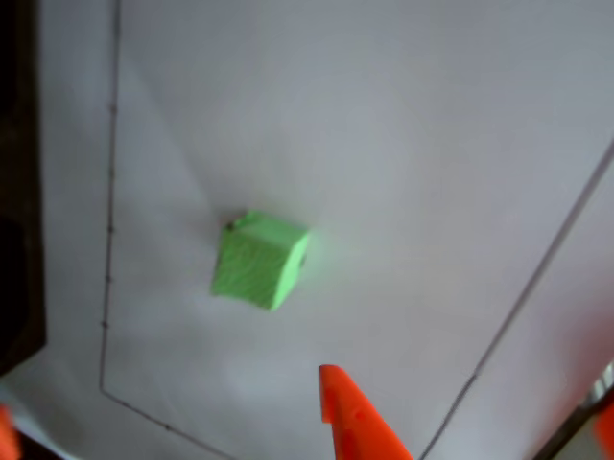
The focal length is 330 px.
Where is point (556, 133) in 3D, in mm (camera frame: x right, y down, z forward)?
(94, -38, 124)

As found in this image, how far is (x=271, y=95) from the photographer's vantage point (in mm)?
150

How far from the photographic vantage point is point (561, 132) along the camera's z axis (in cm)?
12.4

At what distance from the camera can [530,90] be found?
12.3 cm

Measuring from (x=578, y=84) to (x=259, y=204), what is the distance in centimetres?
13.7

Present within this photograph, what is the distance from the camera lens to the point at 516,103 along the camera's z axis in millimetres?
125

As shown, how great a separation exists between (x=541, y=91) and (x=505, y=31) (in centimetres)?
2.6

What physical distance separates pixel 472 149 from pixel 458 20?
1.88 inches

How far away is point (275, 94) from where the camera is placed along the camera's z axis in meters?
0.15

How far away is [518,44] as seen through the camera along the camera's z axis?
12.0 cm

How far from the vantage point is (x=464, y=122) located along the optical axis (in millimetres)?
132

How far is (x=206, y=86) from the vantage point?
15.7cm

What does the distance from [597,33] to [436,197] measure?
78 mm

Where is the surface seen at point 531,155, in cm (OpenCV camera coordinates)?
(8.7, -3.0, 12.9)

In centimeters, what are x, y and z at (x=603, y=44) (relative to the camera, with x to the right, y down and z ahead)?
(10.4, -6.7, 11.2)

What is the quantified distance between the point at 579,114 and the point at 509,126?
2.3 cm

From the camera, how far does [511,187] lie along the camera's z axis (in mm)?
134
